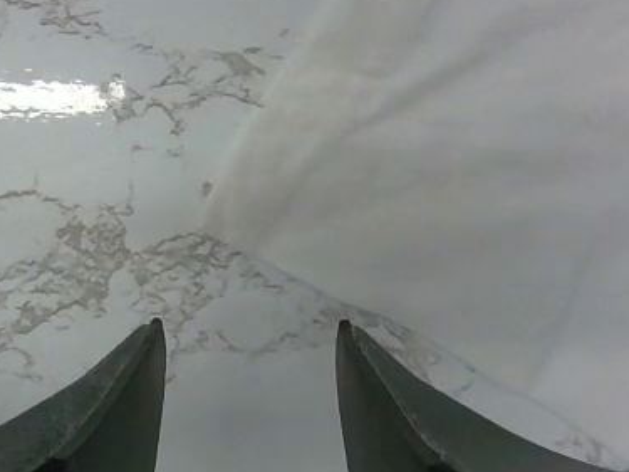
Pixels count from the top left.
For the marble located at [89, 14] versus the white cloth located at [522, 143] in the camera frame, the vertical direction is up.
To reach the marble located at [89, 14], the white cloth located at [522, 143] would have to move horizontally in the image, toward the left.
